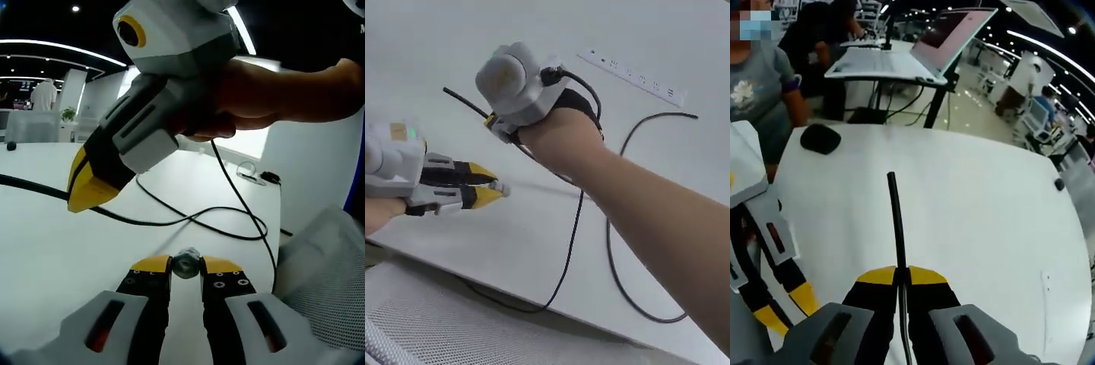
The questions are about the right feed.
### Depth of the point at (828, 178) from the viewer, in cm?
26.1 centimetres from the camera.

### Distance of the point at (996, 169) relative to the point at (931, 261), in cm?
~33.0 centimetres

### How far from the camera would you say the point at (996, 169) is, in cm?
Roughly 42.2 centimetres from the viewpoint.

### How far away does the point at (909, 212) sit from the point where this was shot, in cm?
About 26.9 centimetres.

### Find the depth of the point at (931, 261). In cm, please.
It's roughly 23.0 centimetres from the lens.

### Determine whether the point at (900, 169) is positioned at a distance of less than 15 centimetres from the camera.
no

